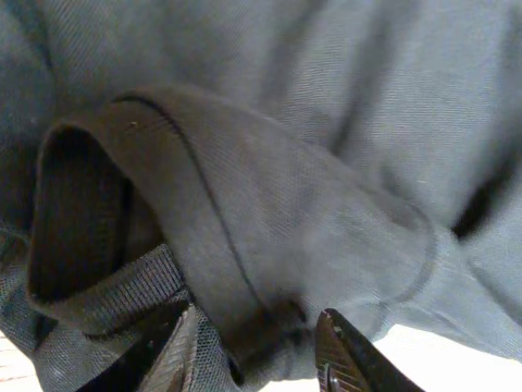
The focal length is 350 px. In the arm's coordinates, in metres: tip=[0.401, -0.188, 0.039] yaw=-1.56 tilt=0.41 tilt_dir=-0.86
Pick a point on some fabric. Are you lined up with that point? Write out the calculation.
Fabric: pixel (348, 146)
Where the gripper would land: (244, 304)
Gap right in the picture ≈ 0.045 m
Gap up in the picture ≈ 0.046 m
Picture right, in the arm's axes = (cos(yaw), sin(yaw)) = (cos(-1.56), sin(-1.56)) = (0.011, -1.000)
Picture up, in the arm's axes = (-sin(yaw), cos(yaw)) = (1.000, 0.011)
Move = gap right × picture right + gap up × picture up = 0.045 × (0.011, -1.000) + 0.046 × (1.000, 0.011) = (0.046, -0.044) m
Goal = tip + move = (0.401, -0.188) + (0.046, -0.044) = (0.447, -0.232) m
Length of the move = √(0.046² + (-0.044)²) = 0.064 m
Lined up (within 0.02 m)? 0.064 ≥ 0.02, so no
